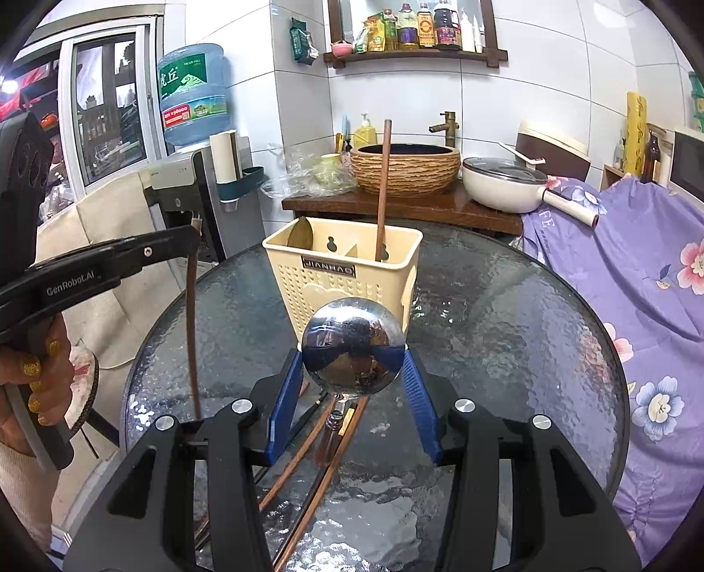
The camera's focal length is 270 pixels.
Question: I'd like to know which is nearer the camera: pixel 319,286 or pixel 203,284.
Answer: pixel 319,286

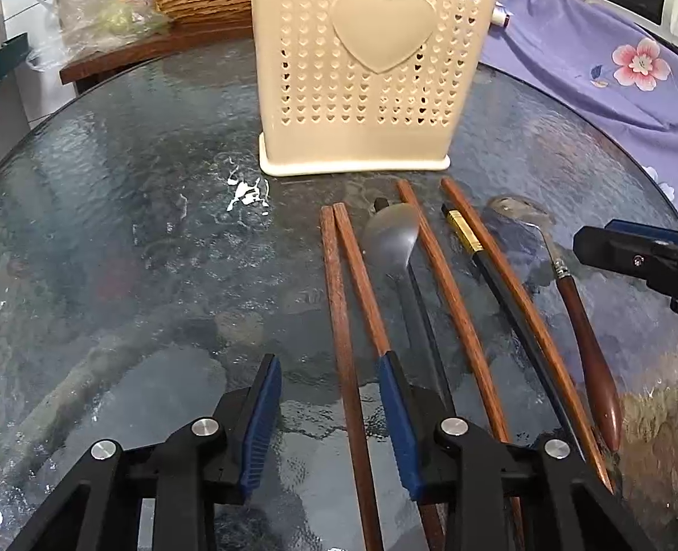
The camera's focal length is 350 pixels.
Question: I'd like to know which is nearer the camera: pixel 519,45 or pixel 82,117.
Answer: pixel 82,117

